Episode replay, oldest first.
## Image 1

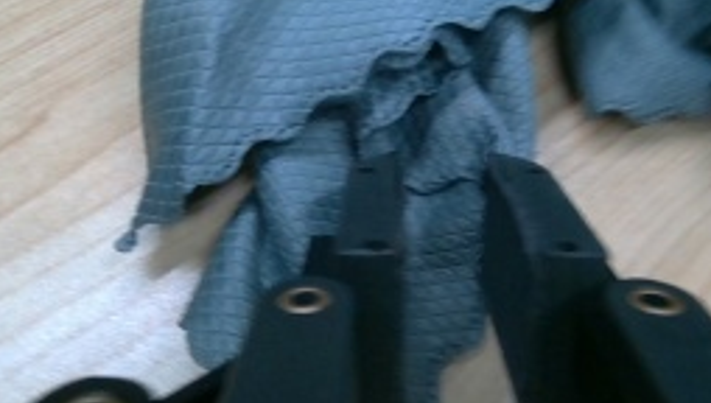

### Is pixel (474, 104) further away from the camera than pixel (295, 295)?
yes

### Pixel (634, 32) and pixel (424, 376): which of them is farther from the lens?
It would be pixel (634, 32).

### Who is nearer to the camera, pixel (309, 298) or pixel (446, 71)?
Pixel (309, 298) is nearer the lens.

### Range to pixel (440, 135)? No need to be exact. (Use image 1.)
It's about 11 cm away.

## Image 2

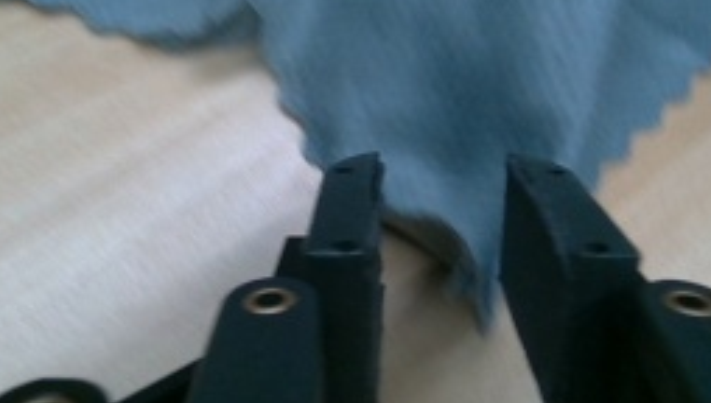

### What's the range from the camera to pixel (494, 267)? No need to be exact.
Pixel (494, 267) sits about 11 cm away.

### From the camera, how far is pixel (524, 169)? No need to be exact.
9 cm from the camera.

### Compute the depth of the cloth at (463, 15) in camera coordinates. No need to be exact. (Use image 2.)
The cloth at (463, 15) sits about 12 cm away.

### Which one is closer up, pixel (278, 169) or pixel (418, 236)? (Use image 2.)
That's pixel (418, 236).

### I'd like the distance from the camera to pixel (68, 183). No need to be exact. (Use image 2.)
Maybe 13 cm.

